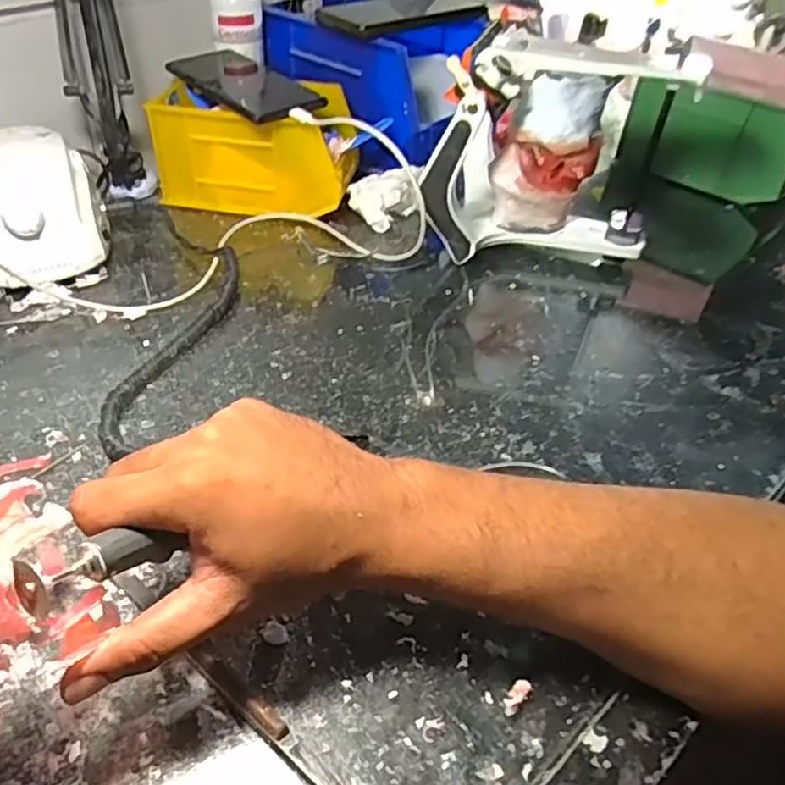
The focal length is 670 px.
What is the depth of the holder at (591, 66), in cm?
51.3
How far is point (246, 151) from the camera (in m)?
0.567
